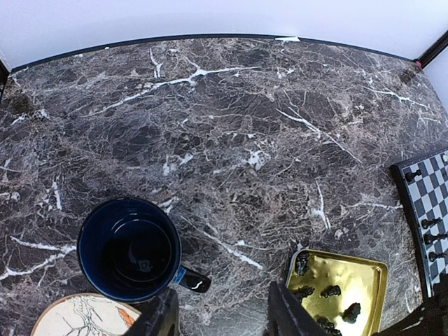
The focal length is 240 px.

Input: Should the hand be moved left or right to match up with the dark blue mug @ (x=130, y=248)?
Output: Left.
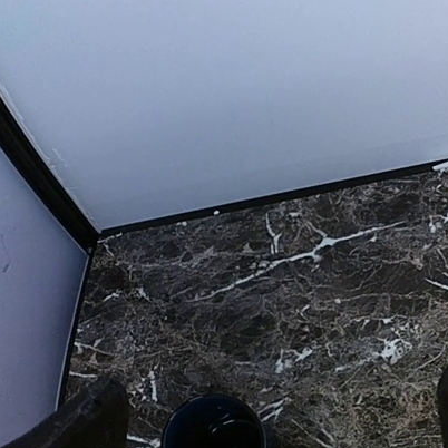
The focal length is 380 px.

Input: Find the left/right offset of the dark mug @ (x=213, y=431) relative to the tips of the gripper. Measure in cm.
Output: 6.4 centimeters left.
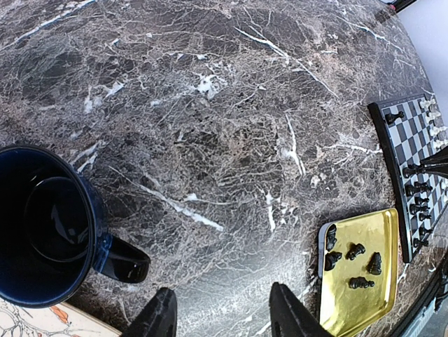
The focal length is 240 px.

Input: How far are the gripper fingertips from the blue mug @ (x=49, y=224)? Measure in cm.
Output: Approx. 16.1 centimeters.
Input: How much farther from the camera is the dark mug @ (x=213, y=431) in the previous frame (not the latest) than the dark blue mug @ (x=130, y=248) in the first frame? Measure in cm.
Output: 7.7 centimeters.
